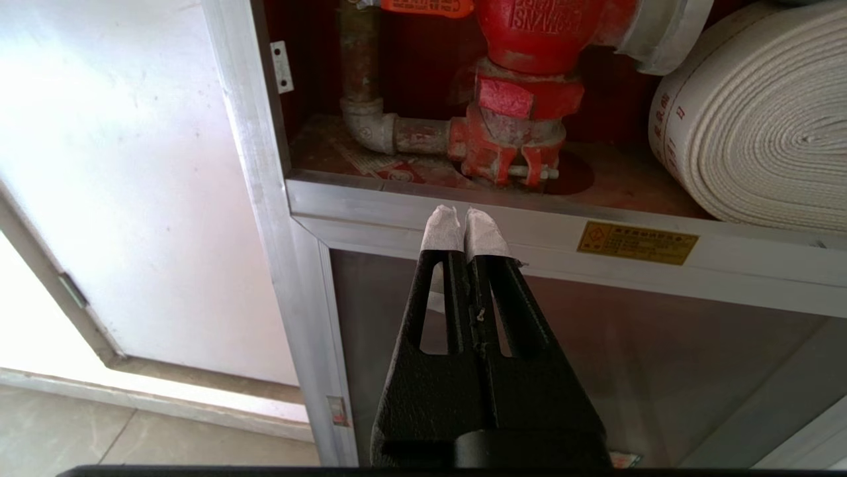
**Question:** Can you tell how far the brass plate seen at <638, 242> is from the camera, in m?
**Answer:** 0.371

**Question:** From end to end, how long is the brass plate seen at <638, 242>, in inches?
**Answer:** 3.7

